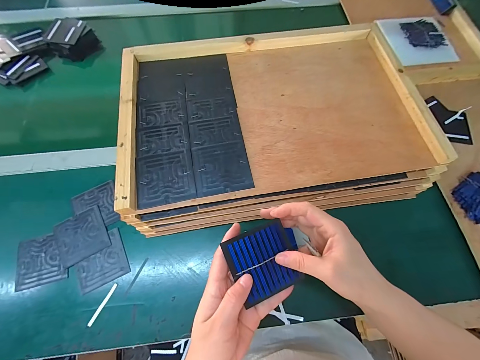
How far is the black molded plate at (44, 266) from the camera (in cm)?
35.2
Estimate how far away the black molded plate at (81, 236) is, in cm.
36.6
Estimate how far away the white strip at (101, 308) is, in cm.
33.4
